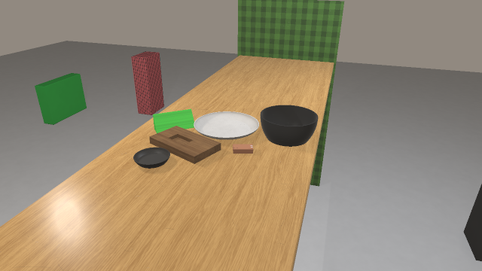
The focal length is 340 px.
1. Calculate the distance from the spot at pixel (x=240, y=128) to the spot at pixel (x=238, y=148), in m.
0.142 meters.
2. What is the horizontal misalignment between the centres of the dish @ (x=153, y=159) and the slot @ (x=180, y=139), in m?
0.097 meters.
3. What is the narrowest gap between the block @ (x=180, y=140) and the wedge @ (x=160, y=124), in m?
0.010 meters.
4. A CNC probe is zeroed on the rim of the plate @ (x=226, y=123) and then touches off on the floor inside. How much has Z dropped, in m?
0.017 meters.
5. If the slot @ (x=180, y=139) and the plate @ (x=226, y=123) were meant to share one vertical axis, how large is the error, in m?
0.152 meters.
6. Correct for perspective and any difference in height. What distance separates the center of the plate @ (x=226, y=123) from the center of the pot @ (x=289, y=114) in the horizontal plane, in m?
0.173 meters.
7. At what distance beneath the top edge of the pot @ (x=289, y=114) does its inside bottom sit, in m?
0.058 meters.
